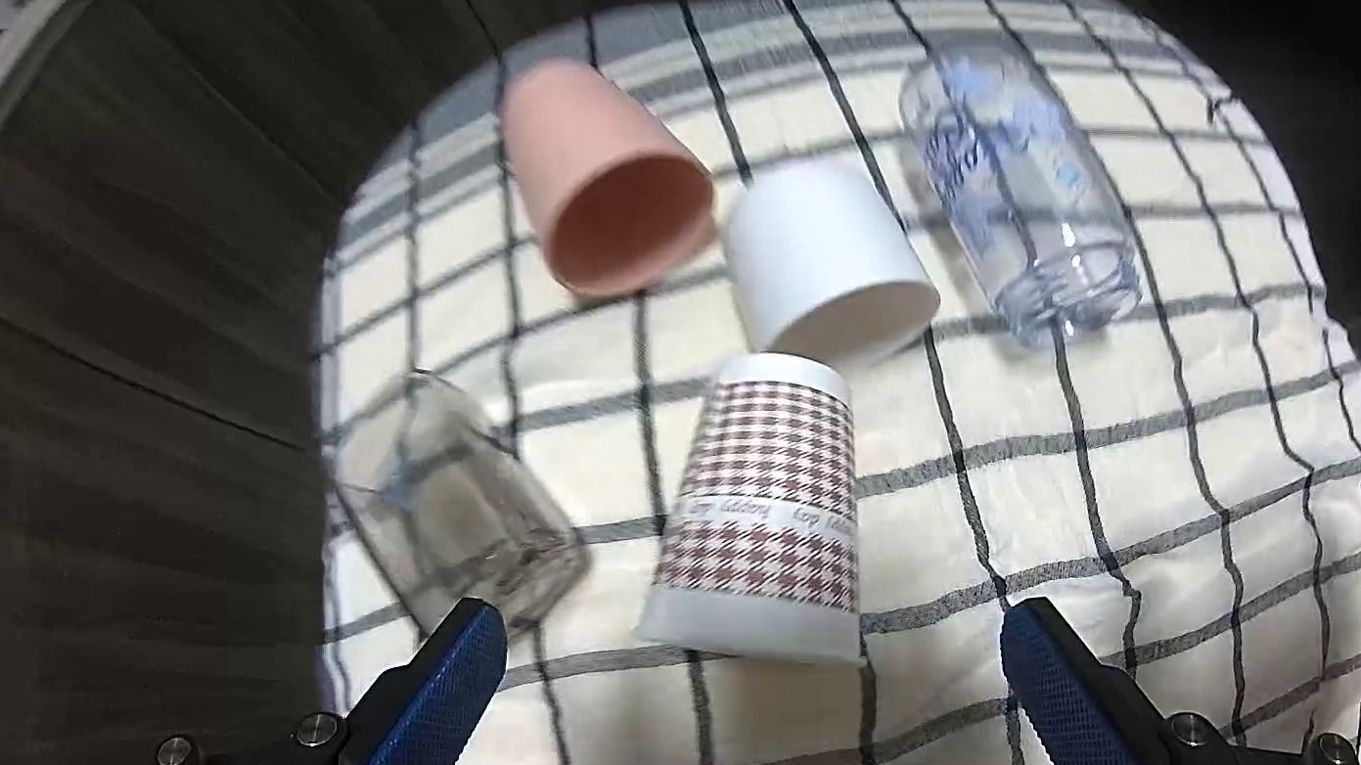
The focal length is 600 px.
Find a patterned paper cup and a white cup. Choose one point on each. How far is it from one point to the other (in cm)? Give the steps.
Patterned paper cup: pixel (757, 570), depth ≈ 15.8 cm
White cup: pixel (828, 274), depth ≈ 17.9 cm
Gap in the image plane ≈ 8.8 cm
Depth gap = 17.9 - 15.8 = 2.1 cm
Straight-line distance = √(gap in the image plane² + depth gap²) = √(8.8² + 2.1²) = 9.0 cm
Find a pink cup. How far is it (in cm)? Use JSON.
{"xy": [615, 200], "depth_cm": 24.1}
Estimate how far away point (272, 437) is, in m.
0.597
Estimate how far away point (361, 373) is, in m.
0.267
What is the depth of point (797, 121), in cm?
27.3
